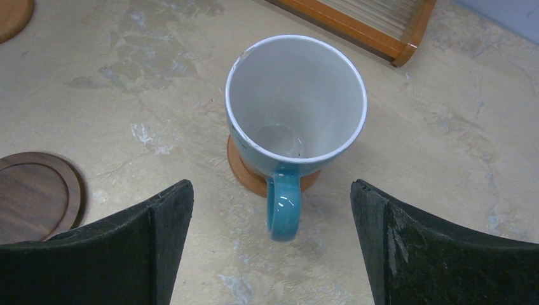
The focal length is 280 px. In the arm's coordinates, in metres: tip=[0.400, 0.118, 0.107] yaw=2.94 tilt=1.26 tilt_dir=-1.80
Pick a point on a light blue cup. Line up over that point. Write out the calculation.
Light blue cup: pixel (296, 93)
Spot straight below the gripper: (268, 194)
Gap right in the image ≈ 0.021 m
Gap up in the image ≈ 0.080 m
Image right, in the arm's axes = (cos(yaw), sin(yaw)) = (cos(2.94), sin(2.94)) = (-0.980, 0.200)
Image up, in the arm's axes = (-sin(yaw), cos(yaw)) = (-0.200, -0.980)
Move = gap right × image right + gap up × image up = 0.021 × (-0.980, 0.200) + 0.080 × (-0.200, -0.980) = (-0.037, -0.074) m
New position = tip + move = (0.400, 0.118) + (-0.037, -0.074) = (0.363, 0.044) m
Length of the move = √((-0.037)² + (-0.074)²) = 0.083 m
Already lined up (within 0.02 m)? 0.083 ≥ 0.02, so no
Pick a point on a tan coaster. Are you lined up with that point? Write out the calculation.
Tan coaster: pixel (252, 180)
Spot straight below the gripper: (268, 194)
Gap right in the image ≈ -0.009 m
Gap up in the image ≈ 0.027 m
Image right, in the arm's axes = (cos(yaw), sin(yaw)) = (cos(2.94), sin(2.94)) = (-0.980, 0.200)
Image up, in the arm's axes = (-sin(yaw), cos(yaw)) = (-0.200, -0.980)
Move = gap right × image right + gap up × image up = -0.009 × (-0.980, 0.200) + 0.027 × (-0.200, -0.980) = (0.003, -0.028) m
New position = tip + move = (0.400, 0.118) + (0.003, -0.028) = (0.403, 0.090) m
Length of the move = √(0.003² + (-0.028)²) = 0.028 m
Lined up (within 0.02 m)? 0.028 ≥ 0.02, so no
